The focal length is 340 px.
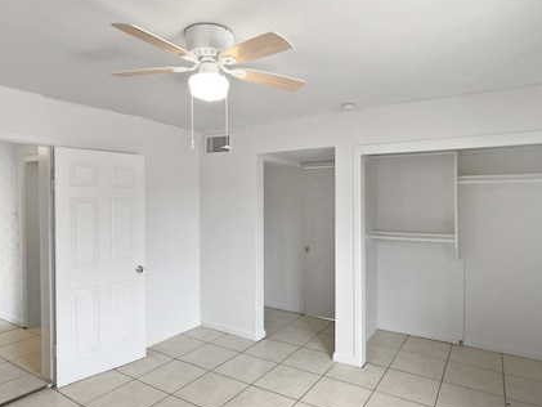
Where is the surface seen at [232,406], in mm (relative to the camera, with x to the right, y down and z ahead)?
(-297, 1587, 2627)

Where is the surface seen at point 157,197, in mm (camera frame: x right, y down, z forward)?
(-1258, -54, 3878)

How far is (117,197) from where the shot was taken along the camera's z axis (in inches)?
132

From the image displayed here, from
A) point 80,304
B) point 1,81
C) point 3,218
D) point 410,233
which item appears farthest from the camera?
point 3,218

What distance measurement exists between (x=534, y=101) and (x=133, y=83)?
2.99 meters

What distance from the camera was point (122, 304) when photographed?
337 centimetres

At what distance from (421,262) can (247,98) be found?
8.79ft

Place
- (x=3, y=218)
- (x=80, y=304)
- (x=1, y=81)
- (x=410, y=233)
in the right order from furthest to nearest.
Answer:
(x=3, y=218) → (x=410, y=233) → (x=80, y=304) → (x=1, y=81)

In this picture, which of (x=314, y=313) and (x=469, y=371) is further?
(x=314, y=313)

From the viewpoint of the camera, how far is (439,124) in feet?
9.57

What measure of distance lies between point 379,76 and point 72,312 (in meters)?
3.16

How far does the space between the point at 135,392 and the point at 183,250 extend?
1.66 meters

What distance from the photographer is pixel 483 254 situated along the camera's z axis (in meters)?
3.60

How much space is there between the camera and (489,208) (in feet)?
11.7

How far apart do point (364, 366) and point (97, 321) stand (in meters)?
2.58

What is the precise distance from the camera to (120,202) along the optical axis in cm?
337

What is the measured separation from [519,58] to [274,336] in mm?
3465

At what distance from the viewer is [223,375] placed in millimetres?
3114

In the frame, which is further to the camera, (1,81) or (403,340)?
(403,340)

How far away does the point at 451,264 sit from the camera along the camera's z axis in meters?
3.78

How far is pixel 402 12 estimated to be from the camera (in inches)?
64.6

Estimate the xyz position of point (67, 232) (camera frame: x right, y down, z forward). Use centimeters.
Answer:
(-175, 26, 300)

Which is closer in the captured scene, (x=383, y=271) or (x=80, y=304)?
(x=80, y=304)
